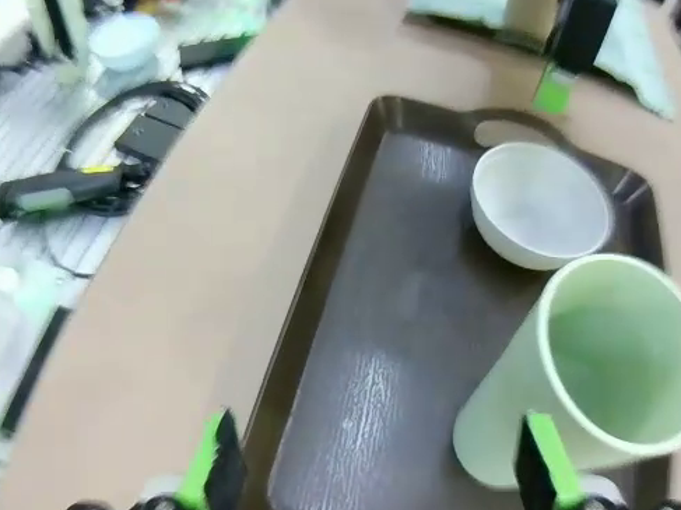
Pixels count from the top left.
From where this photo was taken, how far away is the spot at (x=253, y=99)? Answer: 0.482 m
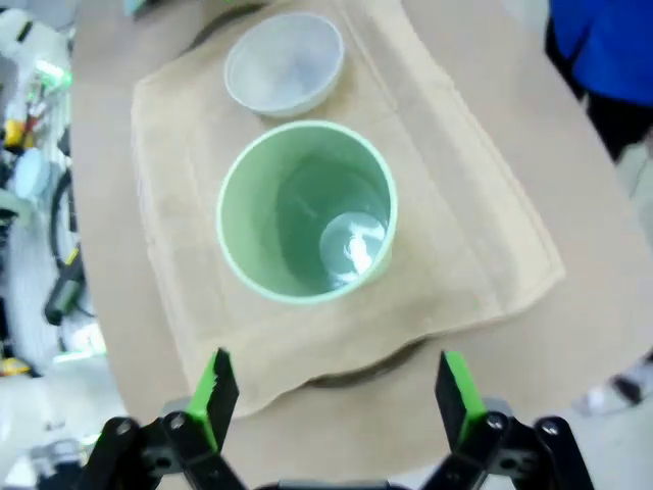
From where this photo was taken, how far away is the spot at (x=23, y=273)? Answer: 0.646 m
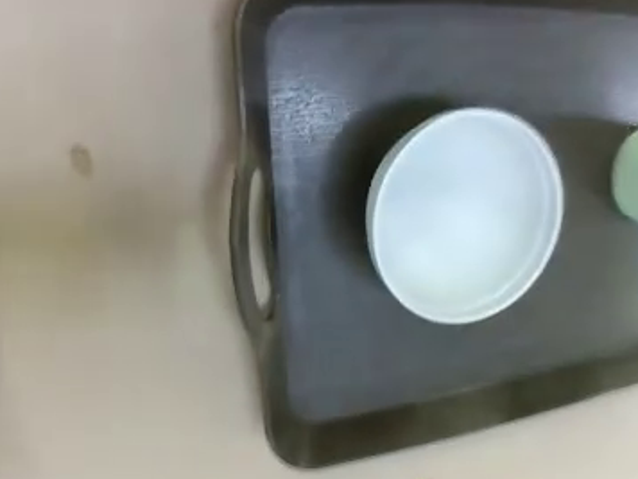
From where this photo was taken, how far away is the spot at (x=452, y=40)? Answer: 0.364 m
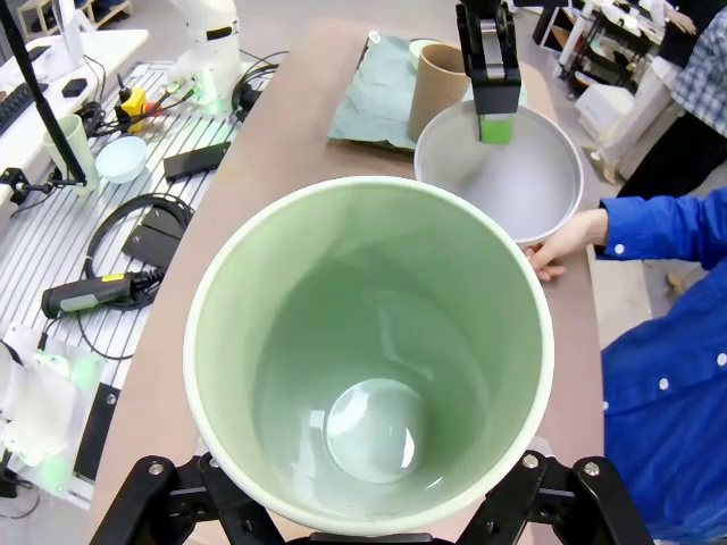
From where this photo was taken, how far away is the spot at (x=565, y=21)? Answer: 2.670 m
